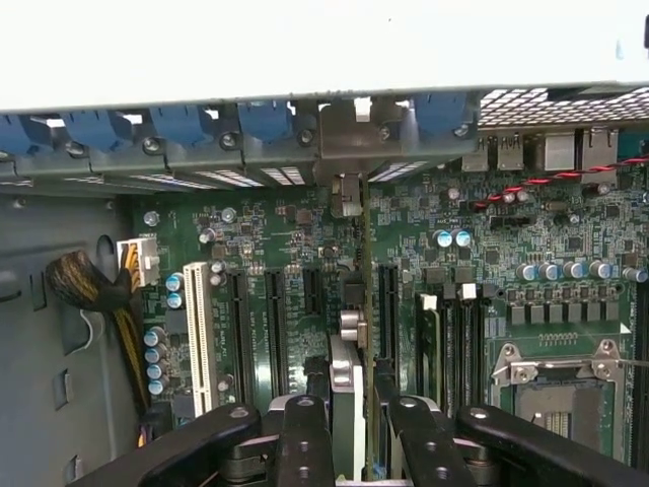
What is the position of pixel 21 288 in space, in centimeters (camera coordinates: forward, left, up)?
(14.3, 10.9, -1.4)

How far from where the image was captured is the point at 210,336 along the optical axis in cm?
21.4

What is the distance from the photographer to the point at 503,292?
21.9 cm

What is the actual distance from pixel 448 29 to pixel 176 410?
22.4cm

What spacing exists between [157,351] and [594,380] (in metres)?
0.243

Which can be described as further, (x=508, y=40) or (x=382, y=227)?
(x=382, y=227)

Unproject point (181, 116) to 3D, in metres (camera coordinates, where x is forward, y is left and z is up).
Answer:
(0.091, 0.032, 0.030)

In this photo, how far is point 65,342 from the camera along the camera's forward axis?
0.542ft

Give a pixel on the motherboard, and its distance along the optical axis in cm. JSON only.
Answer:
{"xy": [303, 265], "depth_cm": 21.7}

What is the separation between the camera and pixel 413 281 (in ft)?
0.714

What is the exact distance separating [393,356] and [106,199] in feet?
0.560

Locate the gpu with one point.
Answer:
(345, 405)

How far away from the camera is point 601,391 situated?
223 mm

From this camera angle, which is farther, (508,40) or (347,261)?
(347,261)

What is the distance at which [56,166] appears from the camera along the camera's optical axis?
10.5 cm

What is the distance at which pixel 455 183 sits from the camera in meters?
0.213

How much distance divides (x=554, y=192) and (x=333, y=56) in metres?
0.195

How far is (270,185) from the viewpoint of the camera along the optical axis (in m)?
0.199

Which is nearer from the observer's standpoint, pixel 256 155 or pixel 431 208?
pixel 256 155
